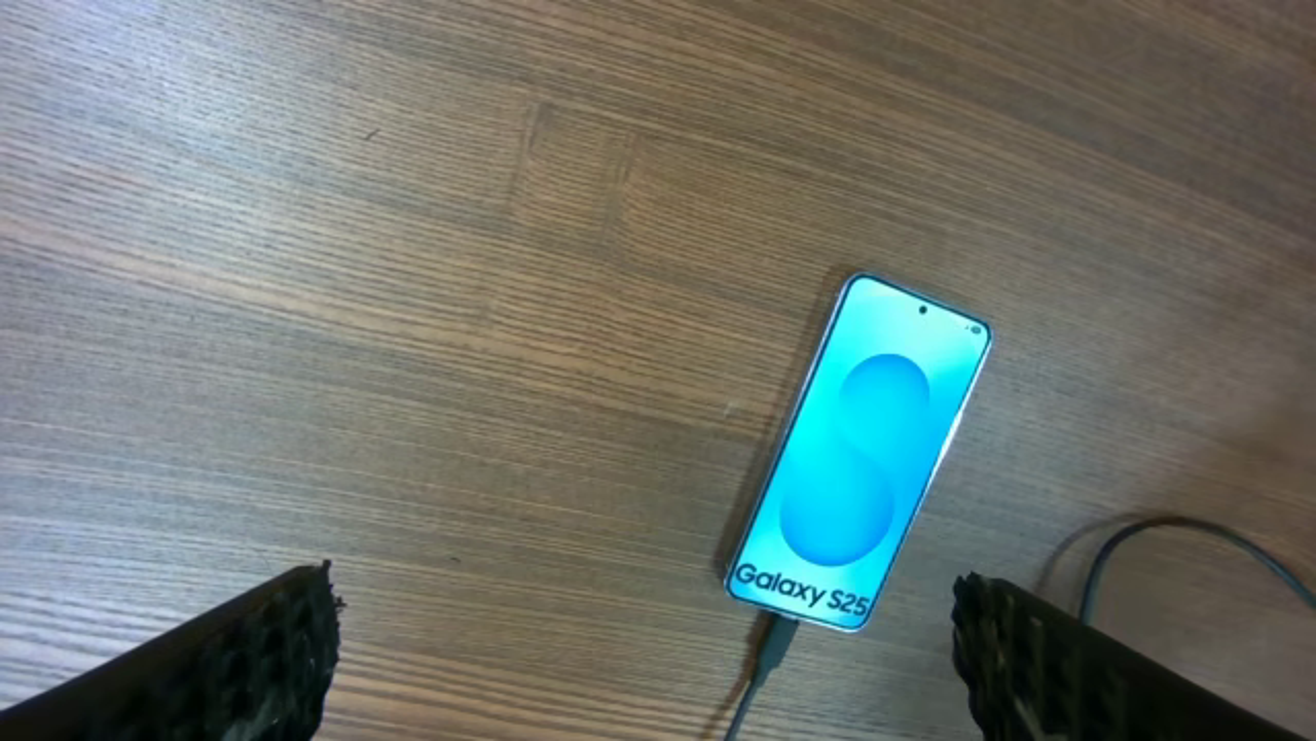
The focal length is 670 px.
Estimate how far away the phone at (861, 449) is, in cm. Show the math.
Physical size ≈ 14.6 cm
Opposite edges: (792, 617), (924, 297)
Apparent size = √((924 - 792)² + (617 - 297)²) = 346 px
Depth = focal length × physical size / apparent size = 670 × 14.6 / 346 = 28.3 cm
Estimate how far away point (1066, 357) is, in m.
0.297
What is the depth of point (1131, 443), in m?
0.312
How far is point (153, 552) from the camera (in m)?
0.248
